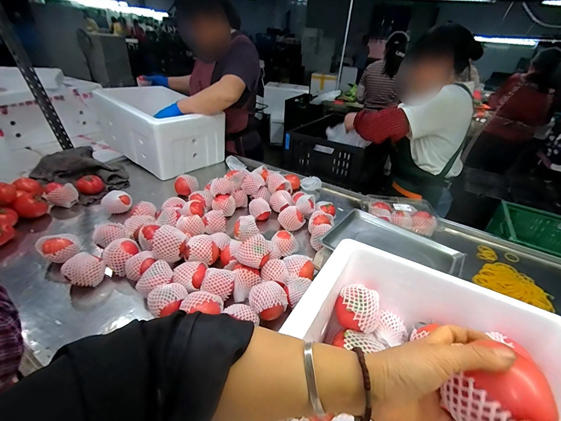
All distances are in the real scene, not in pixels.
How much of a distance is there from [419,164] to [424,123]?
8.28 inches

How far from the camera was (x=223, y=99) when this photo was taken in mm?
1210

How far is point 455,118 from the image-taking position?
41.15 inches

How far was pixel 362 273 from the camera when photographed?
49.0 cm

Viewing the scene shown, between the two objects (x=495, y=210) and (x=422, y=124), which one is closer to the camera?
(x=422, y=124)

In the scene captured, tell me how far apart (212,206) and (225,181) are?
11.2cm

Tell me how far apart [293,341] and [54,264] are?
2.689 ft

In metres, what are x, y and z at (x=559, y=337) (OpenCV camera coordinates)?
(0.381, 0.174, 0.348)

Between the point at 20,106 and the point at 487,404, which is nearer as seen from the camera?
the point at 487,404

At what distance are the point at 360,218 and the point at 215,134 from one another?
0.84 metres

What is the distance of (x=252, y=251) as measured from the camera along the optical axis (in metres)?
0.68

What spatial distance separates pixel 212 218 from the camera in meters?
0.89

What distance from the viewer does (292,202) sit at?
1032 mm

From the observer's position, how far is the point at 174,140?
46.88 inches

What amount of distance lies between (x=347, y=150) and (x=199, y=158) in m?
0.71

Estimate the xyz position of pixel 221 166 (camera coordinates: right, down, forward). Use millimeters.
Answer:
(-311, -233, 1463)

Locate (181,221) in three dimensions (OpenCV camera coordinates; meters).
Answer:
(-0.309, 0.036, 0.860)

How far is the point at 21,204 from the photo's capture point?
2.892 ft

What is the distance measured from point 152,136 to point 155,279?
28.52 inches

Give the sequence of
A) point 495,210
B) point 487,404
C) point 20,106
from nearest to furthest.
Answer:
point 487,404, point 495,210, point 20,106

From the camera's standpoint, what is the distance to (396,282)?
47.6cm

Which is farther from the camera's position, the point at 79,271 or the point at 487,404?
the point at 79,271

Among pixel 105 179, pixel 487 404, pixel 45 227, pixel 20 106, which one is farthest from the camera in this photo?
pixel 20 106
